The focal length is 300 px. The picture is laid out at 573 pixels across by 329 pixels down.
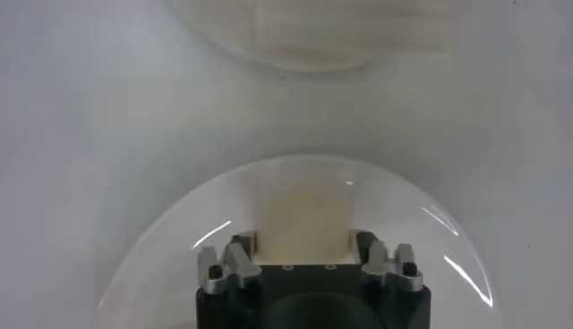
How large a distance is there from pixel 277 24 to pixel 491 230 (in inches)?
10.14

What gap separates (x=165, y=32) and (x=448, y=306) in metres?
0.326

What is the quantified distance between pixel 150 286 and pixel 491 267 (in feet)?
0.935

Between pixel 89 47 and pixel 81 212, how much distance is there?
0.423 ft

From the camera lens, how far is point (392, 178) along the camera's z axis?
0.746ft

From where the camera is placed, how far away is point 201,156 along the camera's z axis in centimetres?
23.6

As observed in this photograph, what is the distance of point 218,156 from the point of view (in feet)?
0.778

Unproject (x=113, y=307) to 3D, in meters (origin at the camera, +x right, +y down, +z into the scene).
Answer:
(-0.125, 0.098, 0.208)

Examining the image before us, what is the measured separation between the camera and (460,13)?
0.262m

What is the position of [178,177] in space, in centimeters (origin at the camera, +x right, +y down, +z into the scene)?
(-8.7, 0.6, 23.3)

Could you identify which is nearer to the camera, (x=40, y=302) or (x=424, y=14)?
(x=40, y=302)

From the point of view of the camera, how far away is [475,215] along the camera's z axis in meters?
0.259

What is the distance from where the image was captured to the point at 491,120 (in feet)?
0.861

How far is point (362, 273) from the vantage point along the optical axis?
0.156 m

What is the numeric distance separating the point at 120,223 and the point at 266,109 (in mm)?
146

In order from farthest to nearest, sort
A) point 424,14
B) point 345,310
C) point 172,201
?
point 424,14
point 172,201
point 345,310

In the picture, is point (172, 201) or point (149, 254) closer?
point (149, 254)

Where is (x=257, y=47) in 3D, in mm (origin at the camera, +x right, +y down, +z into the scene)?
(-26, -100, 240)

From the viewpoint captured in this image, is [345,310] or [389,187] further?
[389,187]

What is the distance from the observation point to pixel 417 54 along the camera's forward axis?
256 mm

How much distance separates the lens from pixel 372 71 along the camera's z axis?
9.92 inches

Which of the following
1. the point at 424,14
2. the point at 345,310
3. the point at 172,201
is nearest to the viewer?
the point at 345,310

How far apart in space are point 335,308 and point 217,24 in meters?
0.223
